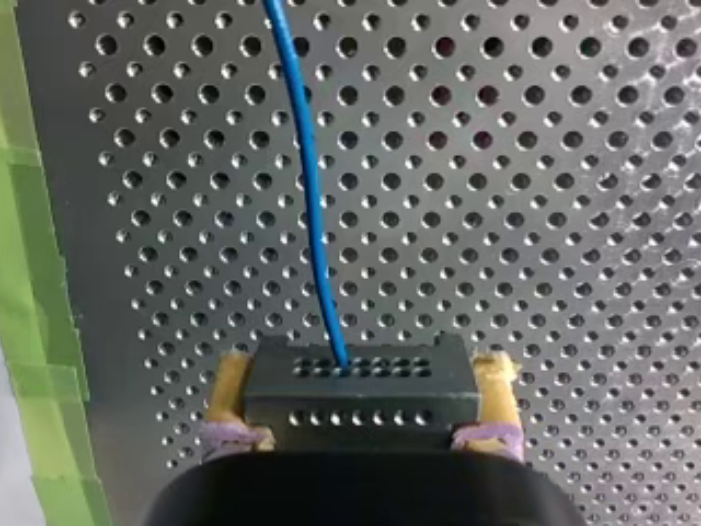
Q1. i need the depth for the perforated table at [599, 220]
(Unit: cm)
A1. 33.3 centimeters

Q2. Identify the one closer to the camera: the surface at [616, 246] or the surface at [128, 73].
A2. the surface at [128, 73]

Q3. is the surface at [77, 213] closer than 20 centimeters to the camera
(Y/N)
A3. N

